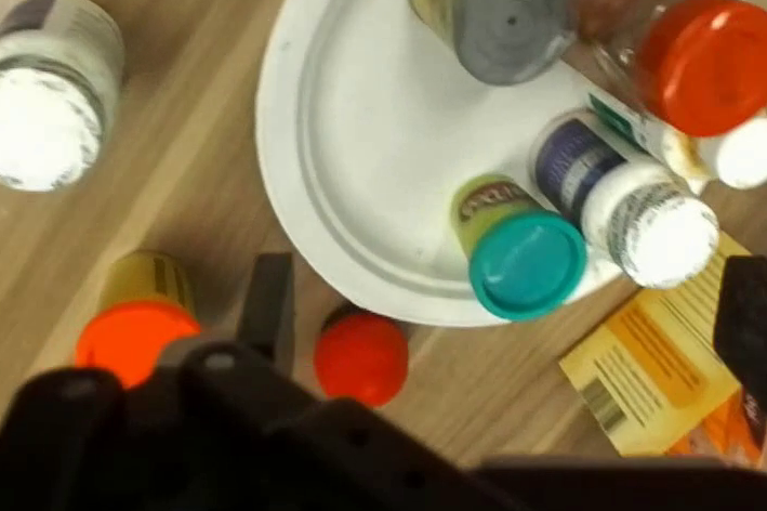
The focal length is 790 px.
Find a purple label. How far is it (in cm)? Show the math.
Pixel: (574, 158)
Edges: (548, 198), (596, 134)
Apparent size = √((596 − 548)² + (198 − 134)²) = 80 px
Actual size ≈ 3.4 cm
Distance from the camera = focal length × actual size ÷ apparent size = 790 × 3.4 ÷ 80 = 33.6 cm
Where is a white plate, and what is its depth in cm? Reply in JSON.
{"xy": [382, 126], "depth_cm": 34.6}
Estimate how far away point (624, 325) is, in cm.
41.2
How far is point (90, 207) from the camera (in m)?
0.338
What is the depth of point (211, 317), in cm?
37.4
